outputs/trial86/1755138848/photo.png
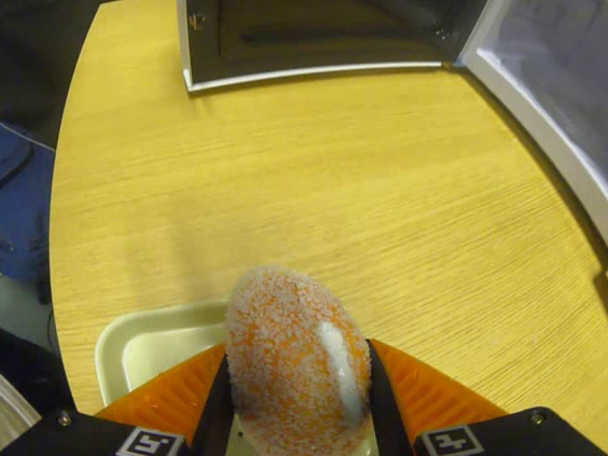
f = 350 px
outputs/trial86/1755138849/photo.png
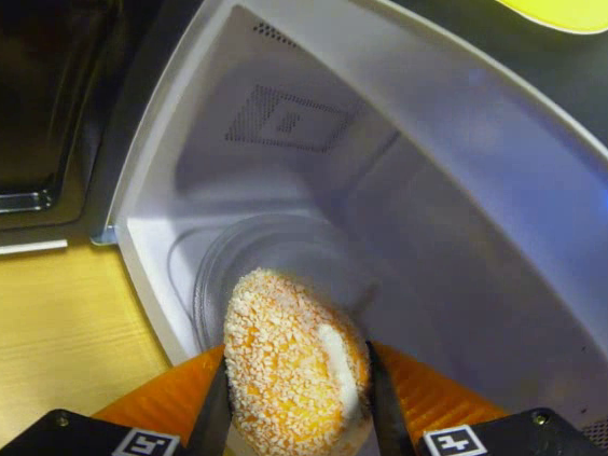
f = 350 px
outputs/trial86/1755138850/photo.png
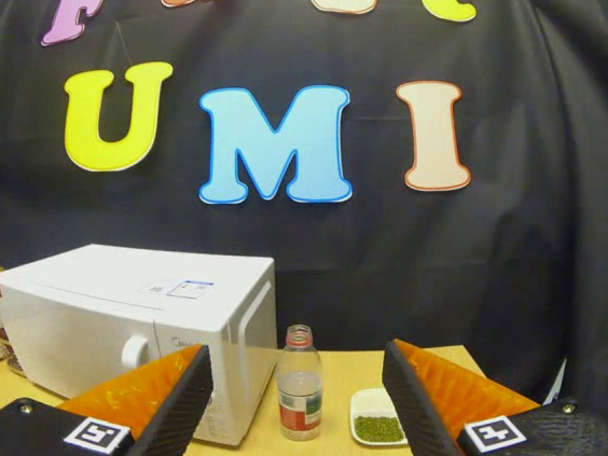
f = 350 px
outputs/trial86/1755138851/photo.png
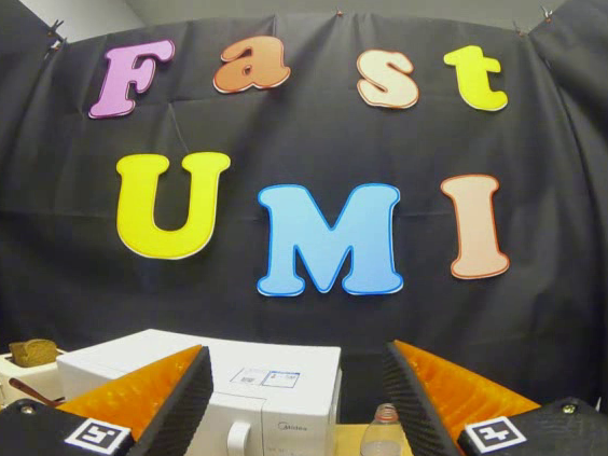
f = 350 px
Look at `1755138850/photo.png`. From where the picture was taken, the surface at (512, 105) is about 718 millimeters away.
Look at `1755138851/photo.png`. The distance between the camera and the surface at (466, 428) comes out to 72 millimeters.
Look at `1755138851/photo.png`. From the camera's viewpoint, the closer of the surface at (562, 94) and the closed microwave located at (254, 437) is the closed microwave located at (254, 437).
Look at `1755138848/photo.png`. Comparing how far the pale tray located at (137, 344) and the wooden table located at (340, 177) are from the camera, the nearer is the pale tray.
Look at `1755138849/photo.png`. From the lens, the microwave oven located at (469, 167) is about 76 millimeters away.
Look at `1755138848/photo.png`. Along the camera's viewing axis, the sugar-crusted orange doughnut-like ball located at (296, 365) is 113 millimeters out.
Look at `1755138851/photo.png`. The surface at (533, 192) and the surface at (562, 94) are 379 millimeters apart.
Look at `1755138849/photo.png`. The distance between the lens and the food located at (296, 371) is 114 millimeters.
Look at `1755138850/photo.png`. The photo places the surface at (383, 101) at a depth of 768 millimeters.
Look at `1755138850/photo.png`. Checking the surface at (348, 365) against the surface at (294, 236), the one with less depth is the surface at (348, 365).
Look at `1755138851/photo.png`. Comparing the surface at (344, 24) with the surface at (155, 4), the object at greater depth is the surface at (155, 4).
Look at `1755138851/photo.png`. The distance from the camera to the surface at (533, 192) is 803 millimeters.
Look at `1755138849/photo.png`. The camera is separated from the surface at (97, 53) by 128 millimeters.
